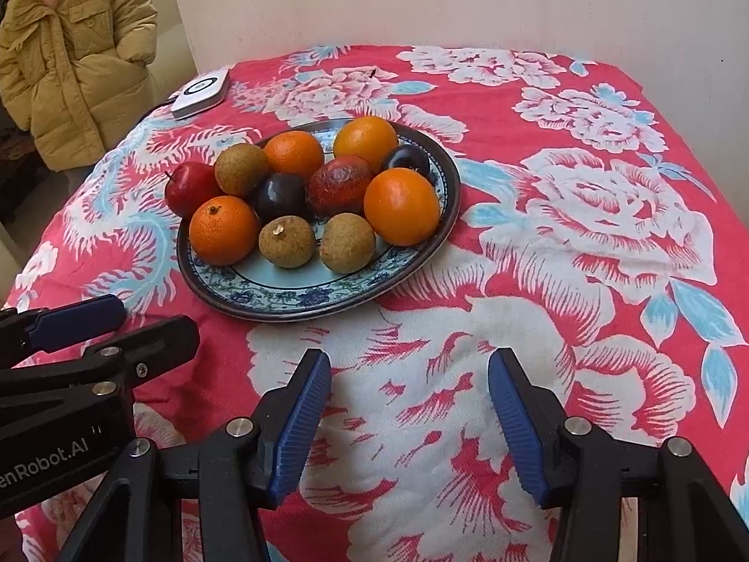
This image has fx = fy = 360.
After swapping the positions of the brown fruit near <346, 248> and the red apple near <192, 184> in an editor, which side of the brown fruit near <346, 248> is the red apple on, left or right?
right

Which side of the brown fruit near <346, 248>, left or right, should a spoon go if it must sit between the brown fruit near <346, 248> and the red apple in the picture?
left

